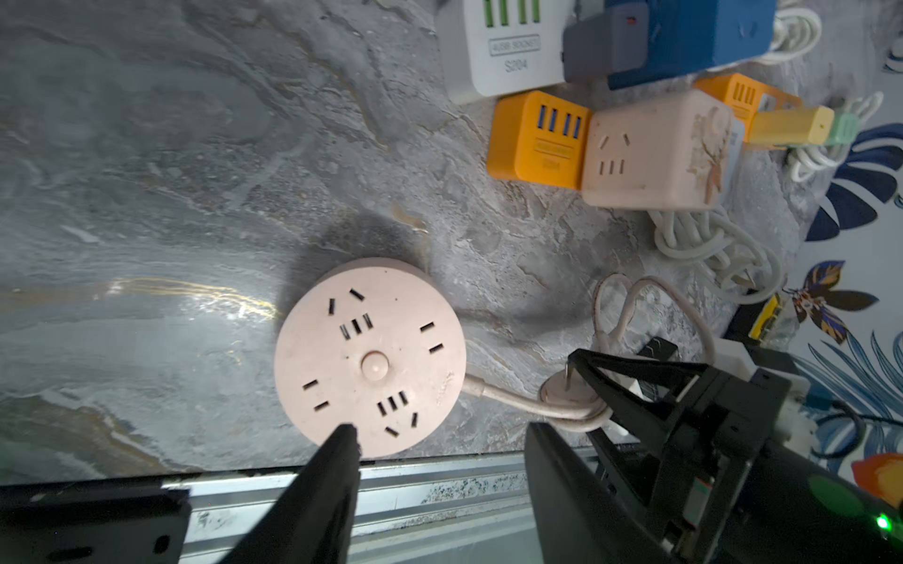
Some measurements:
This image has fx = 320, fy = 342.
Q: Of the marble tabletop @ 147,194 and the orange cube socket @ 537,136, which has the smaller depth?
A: That's the marble tabletop.
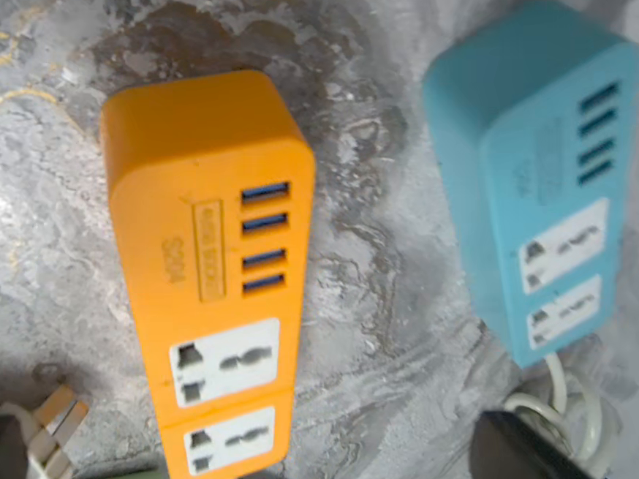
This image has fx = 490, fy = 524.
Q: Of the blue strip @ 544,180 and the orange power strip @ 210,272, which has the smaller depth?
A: That's the orange power strip.
